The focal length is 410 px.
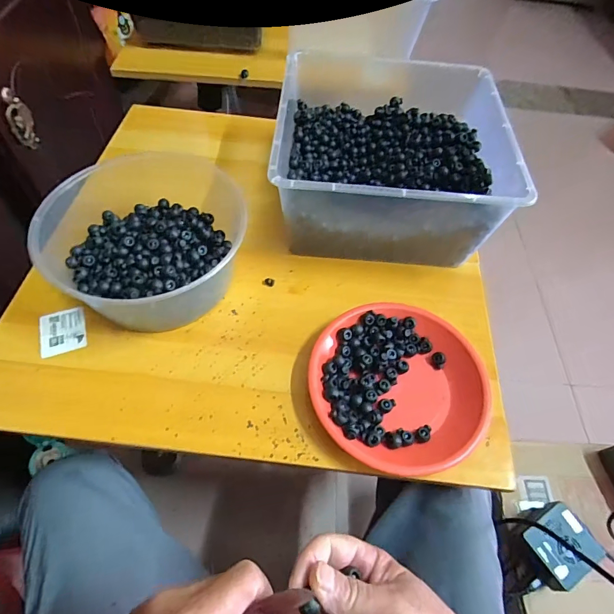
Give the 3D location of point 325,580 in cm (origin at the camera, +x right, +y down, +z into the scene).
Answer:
(1.2, 17.7, 26.4)

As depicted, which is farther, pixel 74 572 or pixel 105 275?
pixel 105 275

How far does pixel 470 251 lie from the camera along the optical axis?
53.2 cm

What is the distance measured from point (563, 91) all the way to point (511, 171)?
1.408 m

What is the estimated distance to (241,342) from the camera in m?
0.489

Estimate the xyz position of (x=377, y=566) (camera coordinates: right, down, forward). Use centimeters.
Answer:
(5.1, 18.8, 29.5)

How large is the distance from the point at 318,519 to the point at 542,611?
42.5 cm

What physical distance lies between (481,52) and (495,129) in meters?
2.229

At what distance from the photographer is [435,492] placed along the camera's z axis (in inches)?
18.16

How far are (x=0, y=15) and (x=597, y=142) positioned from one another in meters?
1.651

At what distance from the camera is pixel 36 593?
0.390 metres

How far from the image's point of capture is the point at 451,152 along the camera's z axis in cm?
56.9

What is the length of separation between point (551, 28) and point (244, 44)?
1778 millimetres

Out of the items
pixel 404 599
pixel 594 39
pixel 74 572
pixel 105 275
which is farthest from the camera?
pixel 594 39

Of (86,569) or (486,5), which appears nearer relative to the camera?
(86,569)

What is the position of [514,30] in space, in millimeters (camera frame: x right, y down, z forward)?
(1035, -1380, 2029)

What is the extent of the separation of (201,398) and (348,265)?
25.9cm

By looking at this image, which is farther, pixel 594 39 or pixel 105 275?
pixel 594 39

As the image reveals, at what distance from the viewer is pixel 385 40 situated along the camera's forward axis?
781 millimetres

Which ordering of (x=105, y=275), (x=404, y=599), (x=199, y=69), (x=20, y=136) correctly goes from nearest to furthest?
(x=404, y=599), (x=105, y=275), (x=20, y=136), (x=199, y=69)

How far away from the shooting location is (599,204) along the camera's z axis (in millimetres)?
1514

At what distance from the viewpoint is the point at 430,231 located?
1.660ft

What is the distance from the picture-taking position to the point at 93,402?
0.436 m
